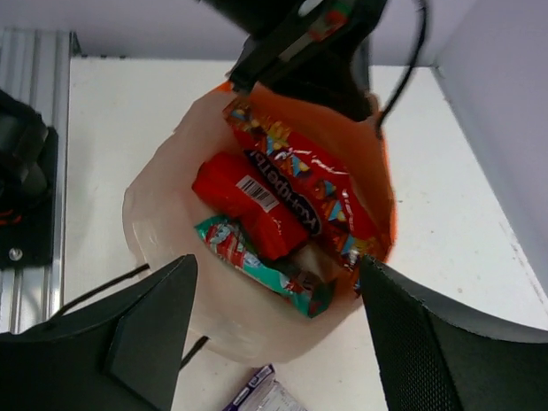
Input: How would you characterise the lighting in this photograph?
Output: Rather dim.
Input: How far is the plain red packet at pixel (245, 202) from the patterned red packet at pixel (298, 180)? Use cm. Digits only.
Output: 9.0
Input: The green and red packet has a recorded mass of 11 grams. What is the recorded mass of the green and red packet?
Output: 11 grams.
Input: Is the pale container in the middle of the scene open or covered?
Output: The pale container is open.
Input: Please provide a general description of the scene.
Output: A pale container with an orange edge rests on a white surface and holds several colourful wrapped packets, mostly red with one in green and red. Another packet with purple on it lies outside the container. Black gripper fingers are visible along the lower edge, and further dark mechanical equipment appears at the top and left.
